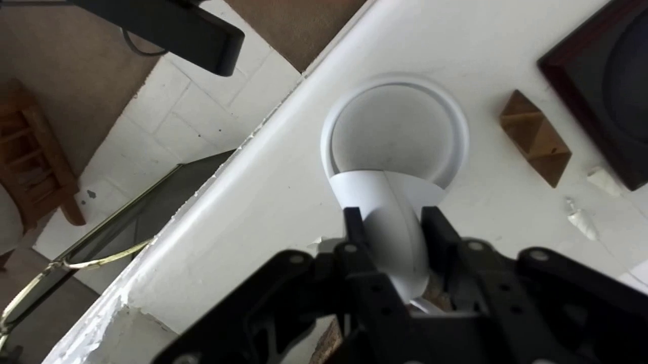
From the camera's viewpoint, the closer of the wood block @ (539, 136) and the console @ (390, 189) is the console.
At full length, the wood block @ (539, 136) measures close to 2.3 in.
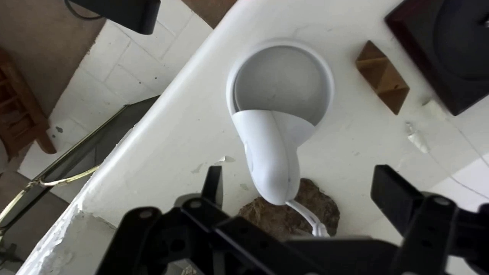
From the camera's viewpoint, the closer of the brown faceted block @ (381, 78) and the white gaming controller @ (272, 157) is the white gaming controller.
At full length, the brown faceted block @ (381, 78) measures close to 2.3 in.
